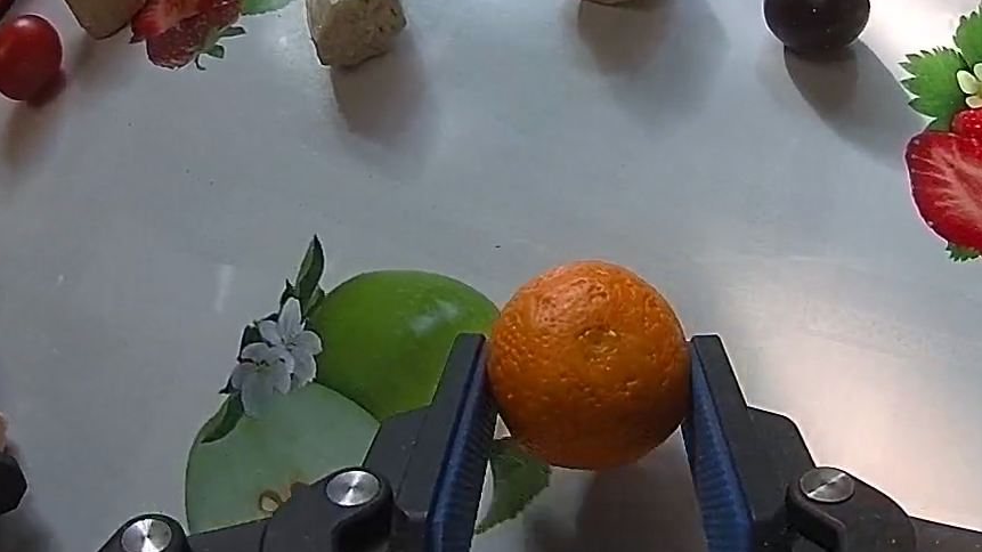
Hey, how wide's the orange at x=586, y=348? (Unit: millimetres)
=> 32 millimetres
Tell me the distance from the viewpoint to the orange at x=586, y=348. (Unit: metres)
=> 0.105 metres
